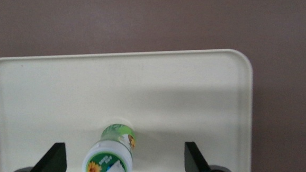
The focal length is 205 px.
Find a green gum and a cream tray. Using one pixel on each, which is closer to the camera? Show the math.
Green gum: pixel (109, 165), depth ≈ 22.1 cm
Cream tray: pixel (47, 95), depth ≈ 30.5 cm
Compare the depths: 22.1 < 30.5
Answer: green gum
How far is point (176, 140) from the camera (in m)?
0.298
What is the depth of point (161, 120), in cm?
29.7
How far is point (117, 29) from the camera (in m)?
0.293
